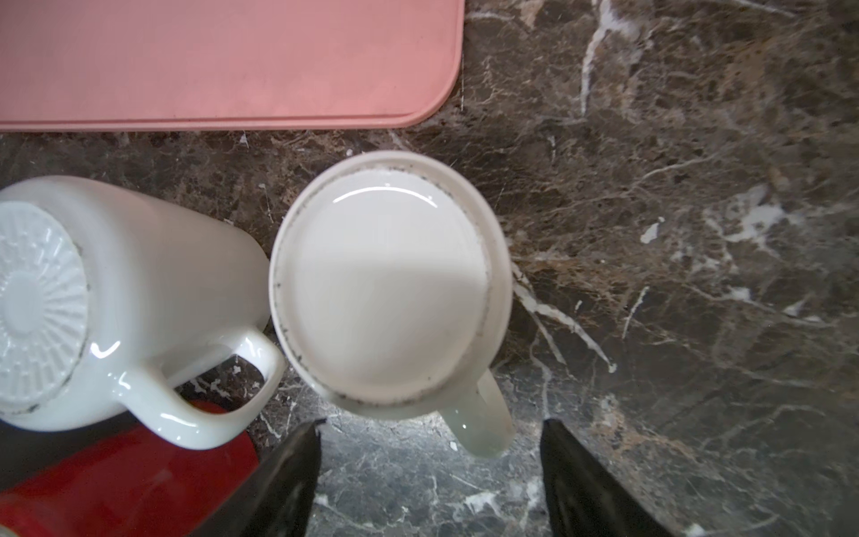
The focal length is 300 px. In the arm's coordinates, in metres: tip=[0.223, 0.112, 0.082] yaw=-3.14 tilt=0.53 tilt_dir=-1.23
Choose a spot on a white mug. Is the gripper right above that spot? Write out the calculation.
White mug: pixel (135, 293)
Where the gripper would land: (452, 366)
Error right in the picture: about -0.104 m
Error up in the picture: about 0.042 m
Picture right, in the arm's axes = (cos(yaw), sin(yaw)) = (cos(-3.14), sin(-3.14)) = (-1.000, -0.002)
Picture up, in the arm's axes = (-sin(yaw), cos(yaw)) = (0.002, -1.000)
Move = error right * picture right + error up * picture up = -0.104 * (-1.000, -0.002) + 0.042 * (0.002, -1.000) = (0.104, -0.042) m
Target = tip + move = (0.223, 0.112) + (0.104, -0.042) = (0.327, 0.070) m
Length of the move = sqrt(0.104^2 + (-0.042)^2) = 0.112 m
Lined up (within 0.02 m)? 0.112 >= 0.02, so no
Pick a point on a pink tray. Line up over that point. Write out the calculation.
Pink tray: pixel (105, 64)
Where the gripper would land: (452, 366)
Error right in the picture: about -0.240 m
Error up in the picture: about 0.186 m
Picture right, in the arm's axes = (cos(yaw), sin(yaw)) = (cos(-3.14), sin(-3.14)) = (-1.000, -0.002)
Picture up, in the arm's axes = (-sin(yaw), cos(yaw)) = (0.002, -1.000)
Move = error right * picture right + error up * picture up = -0.240 * (-1.000, -0.002) + 0.186 * (0.002, -1.000) = (0.240, -0.186) m
Target = tip + move = (0.223, 0.112) + (0.240, -0.186) = (0.463, -0.074) m
Length of the move = sqrt(0.240^2 + (-0.186)^2) = 0.304 m
Lined up before the move (within 0.02 m)? 0.304 >= 0.02, so no
